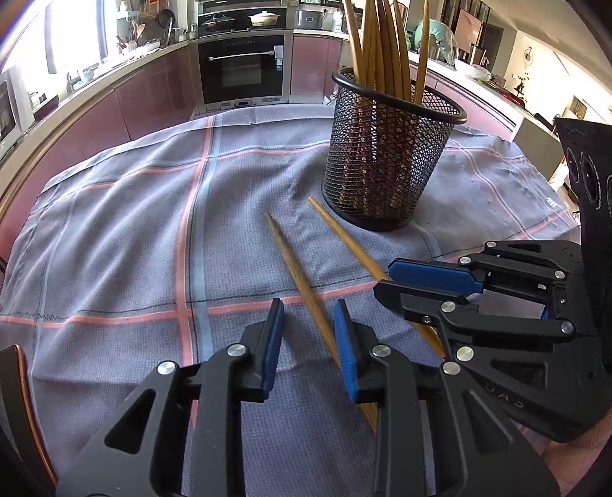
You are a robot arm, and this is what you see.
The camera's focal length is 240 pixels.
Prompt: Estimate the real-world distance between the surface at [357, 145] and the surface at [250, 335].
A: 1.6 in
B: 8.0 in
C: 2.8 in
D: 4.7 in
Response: D: 4.7 in

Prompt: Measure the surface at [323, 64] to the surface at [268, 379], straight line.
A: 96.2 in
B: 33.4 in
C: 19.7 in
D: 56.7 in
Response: A: 96.2 in

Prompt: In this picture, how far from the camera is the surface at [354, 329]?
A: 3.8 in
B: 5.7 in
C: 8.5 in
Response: A: 3.8 in

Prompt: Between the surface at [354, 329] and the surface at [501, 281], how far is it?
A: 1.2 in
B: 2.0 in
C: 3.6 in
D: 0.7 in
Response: C: 3.6 in

